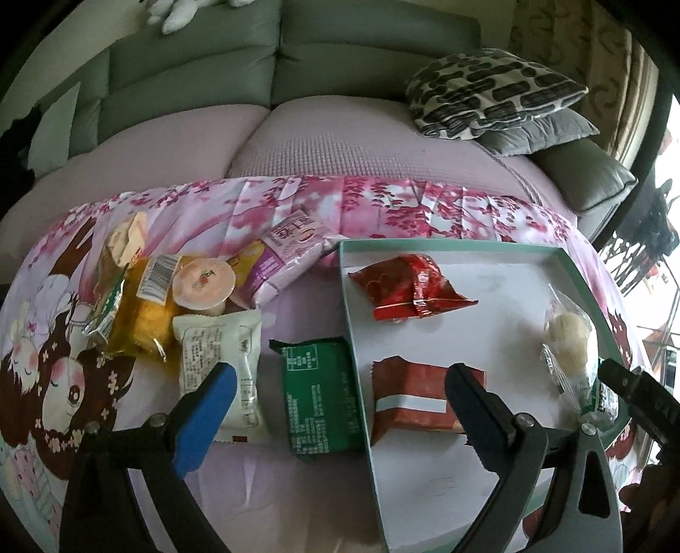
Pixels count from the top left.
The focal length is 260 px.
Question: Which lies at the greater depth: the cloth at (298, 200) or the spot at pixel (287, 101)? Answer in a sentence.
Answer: Out of the cloth at (298, 200) and the spot at pixel (287, 101), the one further from the camera is the spot at pixel (287, 101).

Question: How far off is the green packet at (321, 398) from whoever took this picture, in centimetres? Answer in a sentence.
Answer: In camera coordinates, the green packet at (321, 398) has a depth of 14 centimetres.

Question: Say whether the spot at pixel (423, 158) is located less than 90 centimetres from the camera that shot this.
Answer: yes

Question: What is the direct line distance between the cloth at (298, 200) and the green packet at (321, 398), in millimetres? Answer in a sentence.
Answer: The 3D distance between the cloth at (298, 200) and the green packet at (321, 398) comes to 221 millimetres.

